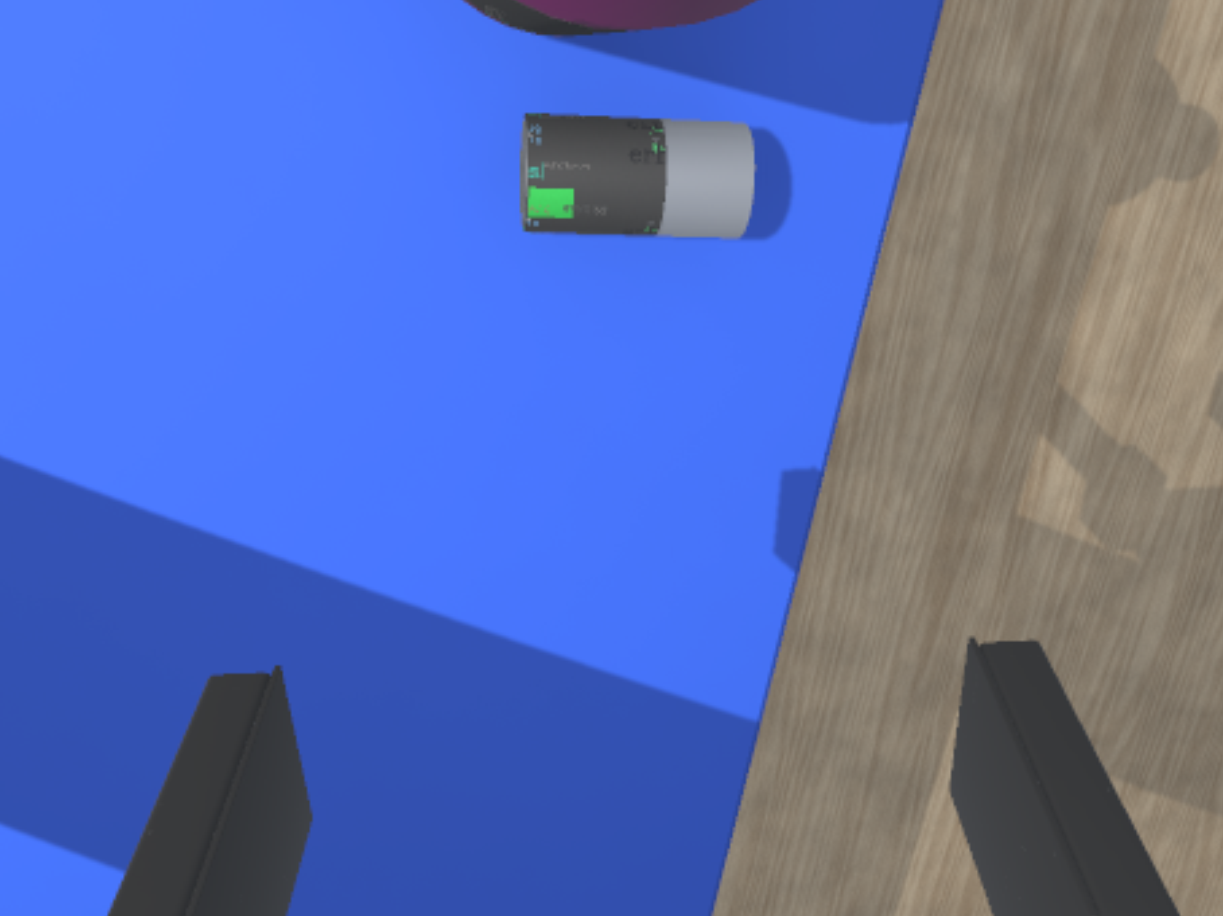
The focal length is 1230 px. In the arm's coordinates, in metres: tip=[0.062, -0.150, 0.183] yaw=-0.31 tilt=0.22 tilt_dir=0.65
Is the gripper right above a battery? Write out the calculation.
Battery: at (634, 176)
Going straight down, the gripper lands at: (520, 344)
Offset right in the image ≈ 0.026 m
Offset up in the image ≈ 0.041 m
Image right, in the arm's axes = (cos(yaw), sin(yaw)) = (cos(-0.31), sin(-0.31)) = (0.952, -0.305)
Image up, in the arm's axes = (-sin(yaw), cos(yaw)) = (0.305, 0.952)
Move = offset right * image right + offset up * image up = 0.026 * (0.952, -0.305) + 0.041 * (0.305, 0.952) = (0.037, 0.031) m
Goal = tip + move = (0.062, -0.150) + (0.037, 0.031) = (0.099, -0.119) m
Distance to move = sqrt(0.037^2 + 0.031^2) = 0.048 m
Lined up (within 0.02 m)? 0.048 >= 0.02, so no
